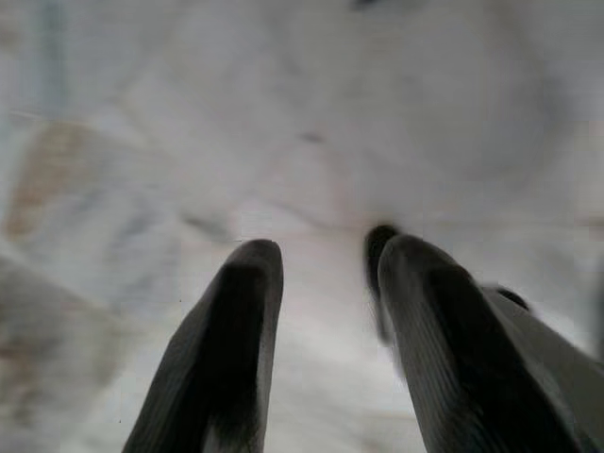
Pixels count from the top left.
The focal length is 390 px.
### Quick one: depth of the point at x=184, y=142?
73.6 cm

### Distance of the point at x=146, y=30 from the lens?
74.2 cm

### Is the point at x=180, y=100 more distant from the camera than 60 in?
nope

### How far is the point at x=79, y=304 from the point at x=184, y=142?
40.2 cm

